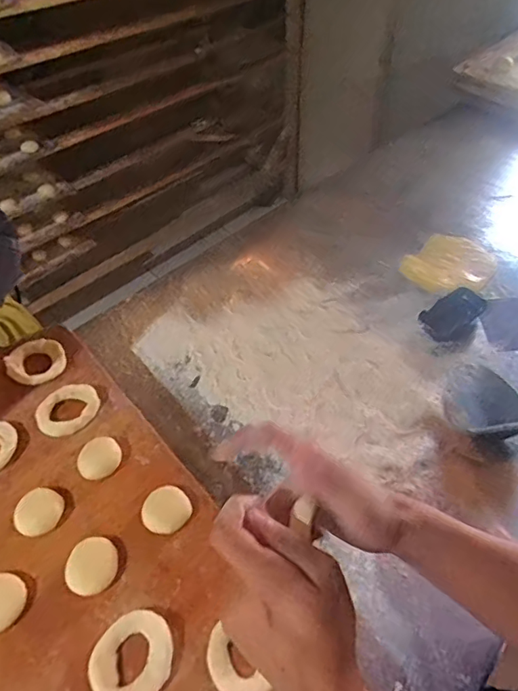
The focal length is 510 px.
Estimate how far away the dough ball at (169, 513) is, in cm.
50.4
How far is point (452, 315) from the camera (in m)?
0.762
